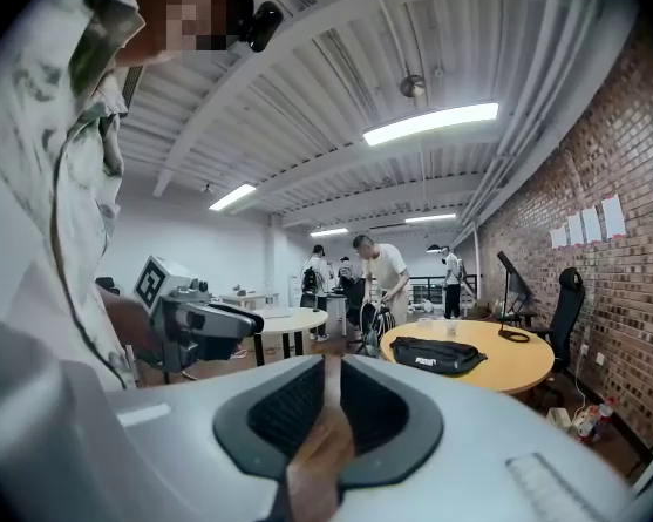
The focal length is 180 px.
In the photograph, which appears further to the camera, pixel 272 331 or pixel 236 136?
pixel 236 136

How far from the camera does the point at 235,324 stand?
0.692 feet

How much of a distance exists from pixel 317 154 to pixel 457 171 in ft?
9.154

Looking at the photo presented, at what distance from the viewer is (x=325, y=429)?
1.073m

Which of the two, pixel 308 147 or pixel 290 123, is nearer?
pixel 290 123

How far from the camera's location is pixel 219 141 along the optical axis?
86.67 inches

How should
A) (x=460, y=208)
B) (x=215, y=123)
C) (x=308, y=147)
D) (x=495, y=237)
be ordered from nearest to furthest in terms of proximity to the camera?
(x=215, y=123) → (x=308, y=147) → (x=495, y=237) → (x=460, y=208)

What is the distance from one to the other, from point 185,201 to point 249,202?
144.1cm

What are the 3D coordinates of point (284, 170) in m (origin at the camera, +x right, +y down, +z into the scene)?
(-0.800, -1.707, 3.146)

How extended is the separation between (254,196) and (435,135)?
3346 mm

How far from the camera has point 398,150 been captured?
203.3 centimetres

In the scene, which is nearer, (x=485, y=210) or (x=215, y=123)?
(x=215, y=123)

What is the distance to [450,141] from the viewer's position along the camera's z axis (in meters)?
1.680

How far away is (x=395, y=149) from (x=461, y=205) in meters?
4.058

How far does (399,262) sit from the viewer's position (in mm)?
1878

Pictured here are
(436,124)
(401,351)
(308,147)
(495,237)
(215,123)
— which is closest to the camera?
(401,351)

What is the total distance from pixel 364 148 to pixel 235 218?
359.5 centimetres

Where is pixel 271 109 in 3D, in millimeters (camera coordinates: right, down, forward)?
(-695, -1884, 1808)

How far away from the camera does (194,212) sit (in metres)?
3.418

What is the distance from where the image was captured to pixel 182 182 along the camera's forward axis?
119.32 inches

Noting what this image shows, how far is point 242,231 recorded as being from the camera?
14.792ft

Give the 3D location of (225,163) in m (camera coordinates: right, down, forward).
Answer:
(-1.791, -1.738, 2.741)

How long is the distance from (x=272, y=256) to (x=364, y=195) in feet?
10.010
